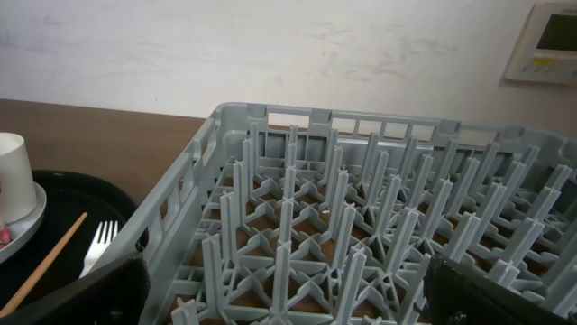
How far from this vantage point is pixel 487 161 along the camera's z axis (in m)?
0.408

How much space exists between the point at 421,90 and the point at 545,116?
25.3 cm

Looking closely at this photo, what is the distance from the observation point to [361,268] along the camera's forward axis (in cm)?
21.3

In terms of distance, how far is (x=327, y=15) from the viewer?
1.724 feet

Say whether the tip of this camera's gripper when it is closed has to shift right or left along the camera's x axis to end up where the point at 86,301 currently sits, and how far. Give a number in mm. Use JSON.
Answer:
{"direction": "left", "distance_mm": 46}

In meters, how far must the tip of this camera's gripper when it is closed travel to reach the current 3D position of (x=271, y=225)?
0.252

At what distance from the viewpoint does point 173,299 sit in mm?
249

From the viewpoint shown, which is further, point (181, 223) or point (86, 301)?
point (181, 223)

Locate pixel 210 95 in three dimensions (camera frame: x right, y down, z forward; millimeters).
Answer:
(-159, -140, 617)

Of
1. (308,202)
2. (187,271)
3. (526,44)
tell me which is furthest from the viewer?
(526,44)

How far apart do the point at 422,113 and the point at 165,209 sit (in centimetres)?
52.6

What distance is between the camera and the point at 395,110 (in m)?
0.596

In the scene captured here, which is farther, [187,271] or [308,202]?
[308,202]

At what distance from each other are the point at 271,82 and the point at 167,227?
0.410m

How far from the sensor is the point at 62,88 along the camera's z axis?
641mm

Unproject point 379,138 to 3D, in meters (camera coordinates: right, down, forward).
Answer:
(0.140, -0.035, 0.439)

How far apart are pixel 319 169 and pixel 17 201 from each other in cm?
35.6

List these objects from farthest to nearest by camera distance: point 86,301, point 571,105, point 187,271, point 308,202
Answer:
point 571,105, point 308,202, point 187,271, point 86,301

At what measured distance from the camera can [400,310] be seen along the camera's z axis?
0.249 meters

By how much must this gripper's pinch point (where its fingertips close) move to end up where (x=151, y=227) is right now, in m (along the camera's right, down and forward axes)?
(-0.105, 0.016, 0.134)

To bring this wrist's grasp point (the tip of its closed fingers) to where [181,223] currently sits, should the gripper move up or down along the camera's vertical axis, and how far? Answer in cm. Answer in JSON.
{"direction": "down", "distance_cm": 2.3}

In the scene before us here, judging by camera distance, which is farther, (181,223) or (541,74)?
(541,74)

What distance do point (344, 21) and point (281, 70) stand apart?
0.146 m

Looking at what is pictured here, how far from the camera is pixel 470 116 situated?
58.8cm

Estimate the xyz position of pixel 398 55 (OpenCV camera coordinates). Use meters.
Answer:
(0.210, -0.199, 0.546)

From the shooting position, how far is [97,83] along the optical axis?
0.628 meters

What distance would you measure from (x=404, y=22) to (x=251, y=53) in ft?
0.939
